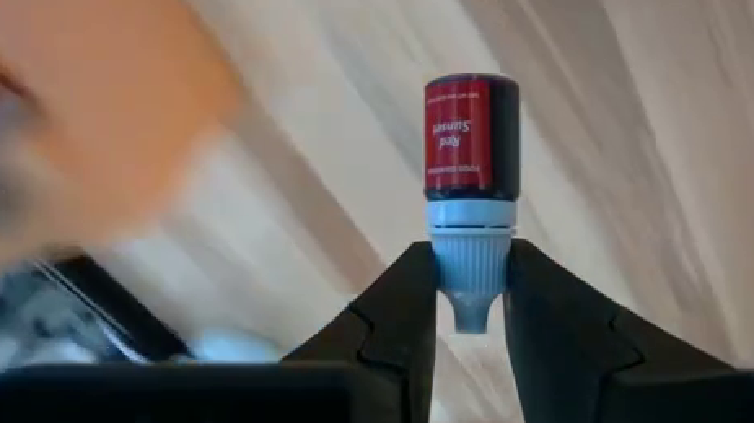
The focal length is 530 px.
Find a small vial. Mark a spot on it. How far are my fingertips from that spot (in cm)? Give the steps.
Where the fingertips would meet: pixel (474, 268), depth ≈ 11.0 cm
Small vial: pixel (471, 100), depth ≈ 9.6 cm
Forward = object depth − fingertip depth = 9.6 − 11.0 = -1.4 cm
Right of the fingertips ≈ -0.2 cm
Down from the fingertips ≈ -3.3 cm
Distance = √(forward² + right² + down²) = √((-1.4)² + (-0.2)² + (-3.3)²) = 3.6 cm
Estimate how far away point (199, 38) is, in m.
0.196
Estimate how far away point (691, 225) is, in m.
0.180
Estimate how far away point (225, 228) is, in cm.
27.4
